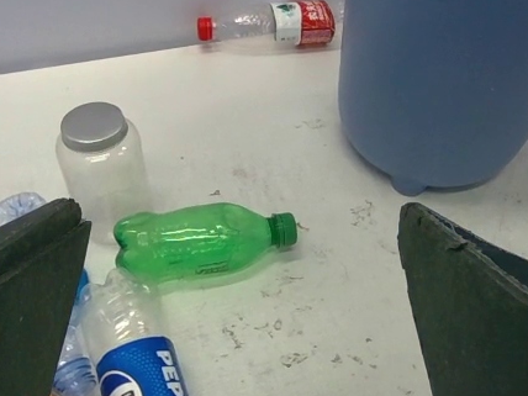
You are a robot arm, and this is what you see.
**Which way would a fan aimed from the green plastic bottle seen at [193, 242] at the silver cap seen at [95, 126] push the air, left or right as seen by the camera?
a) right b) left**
b

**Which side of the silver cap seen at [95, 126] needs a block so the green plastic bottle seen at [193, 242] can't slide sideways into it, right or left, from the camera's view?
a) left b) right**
b

